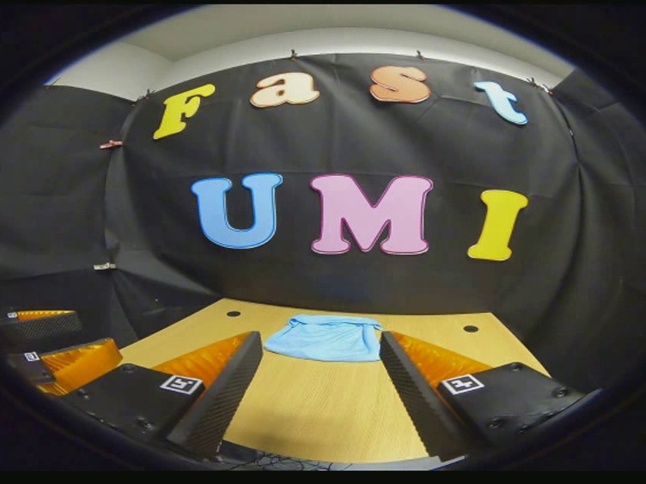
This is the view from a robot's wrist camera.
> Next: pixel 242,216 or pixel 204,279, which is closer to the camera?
pixel 242,216
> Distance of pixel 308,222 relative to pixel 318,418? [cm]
58.0
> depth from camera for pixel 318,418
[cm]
28.3
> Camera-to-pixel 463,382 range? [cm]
6.1
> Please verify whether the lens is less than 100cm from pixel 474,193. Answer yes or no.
Yes
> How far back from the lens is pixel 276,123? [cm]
58.6
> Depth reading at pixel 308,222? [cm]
68.2
